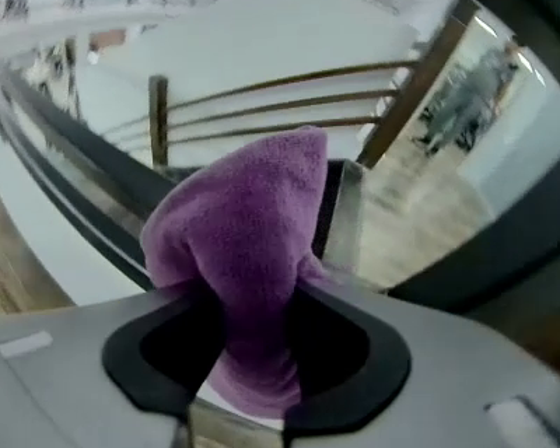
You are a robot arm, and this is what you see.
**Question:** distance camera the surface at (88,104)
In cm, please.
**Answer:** Approx. 210.8 centimetres

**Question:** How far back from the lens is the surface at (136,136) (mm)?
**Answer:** Approx. 2140 millimetres

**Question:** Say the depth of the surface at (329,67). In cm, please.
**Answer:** Approx. 109.8 centimetres

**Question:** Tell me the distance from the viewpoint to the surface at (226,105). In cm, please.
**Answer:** Approx. 150.9 centimetres

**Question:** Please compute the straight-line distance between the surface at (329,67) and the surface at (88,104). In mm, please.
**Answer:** Approx. 3486 millimetres

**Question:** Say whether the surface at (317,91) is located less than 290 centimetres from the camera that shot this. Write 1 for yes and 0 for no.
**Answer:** 1

